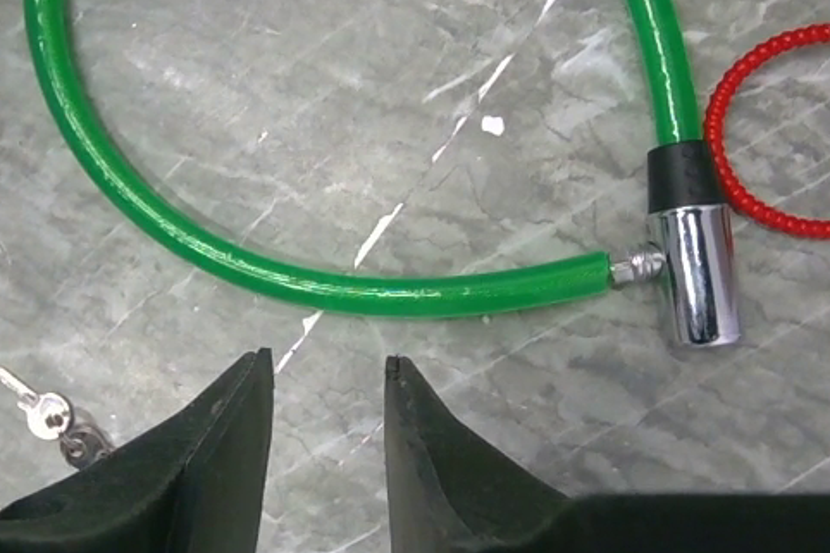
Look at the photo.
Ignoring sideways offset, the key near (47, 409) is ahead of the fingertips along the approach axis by 4.5 cm.
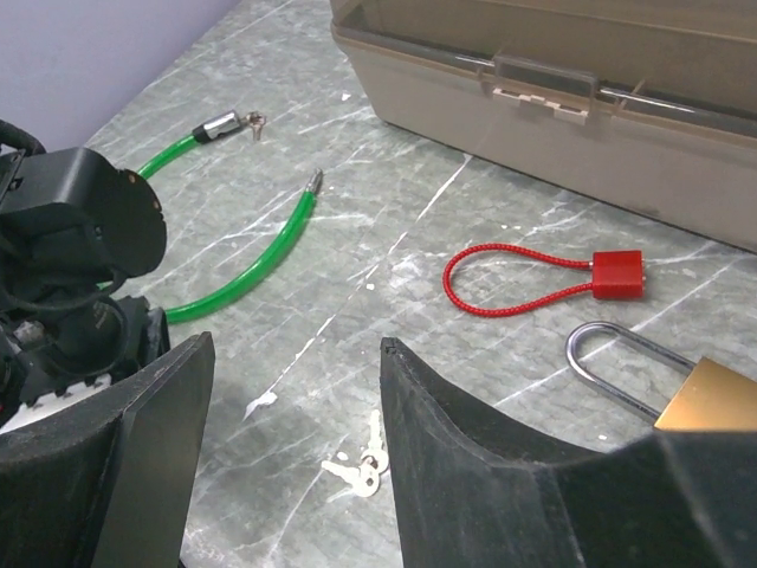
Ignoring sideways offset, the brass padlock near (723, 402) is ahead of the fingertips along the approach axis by 5.8 cm.
